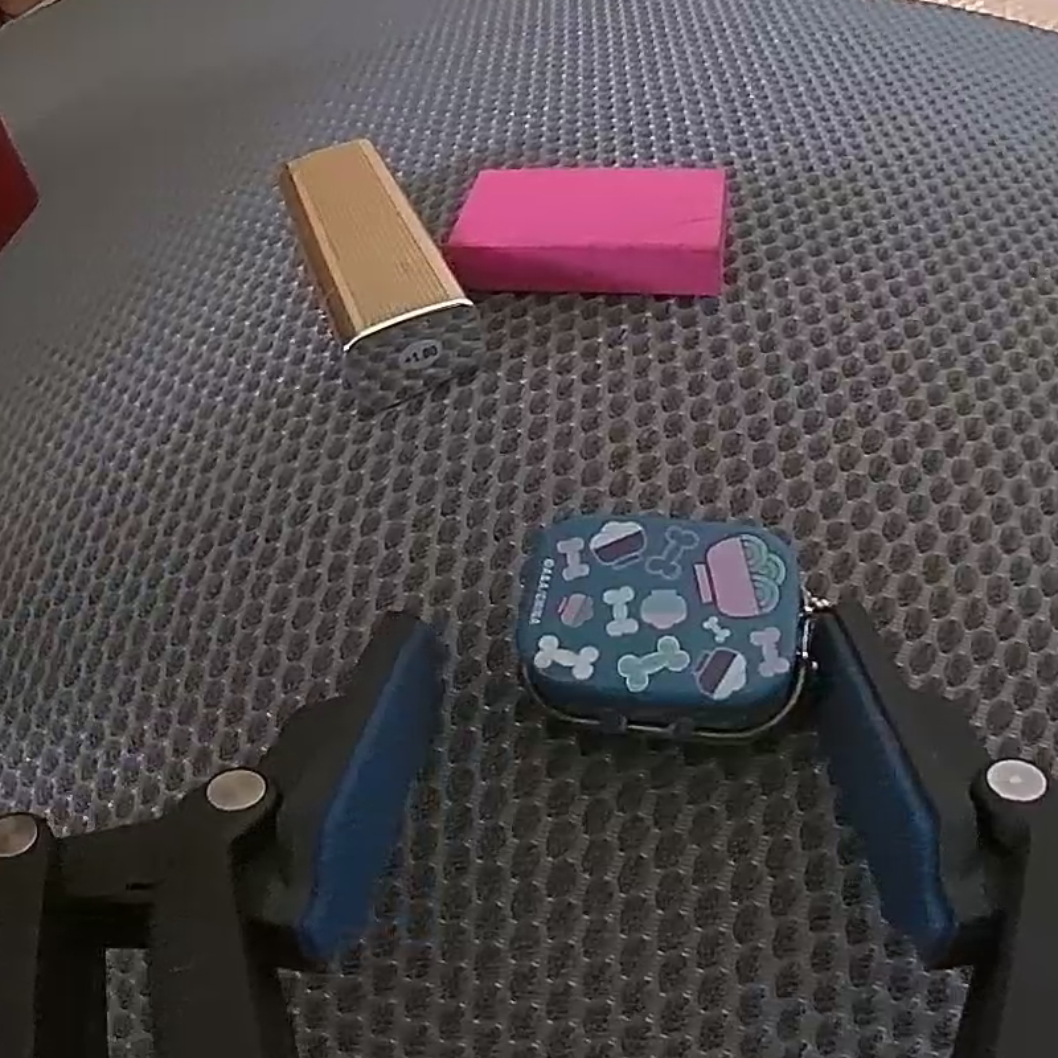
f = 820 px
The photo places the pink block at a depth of 0.177 m.
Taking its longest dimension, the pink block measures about 0.062 m.
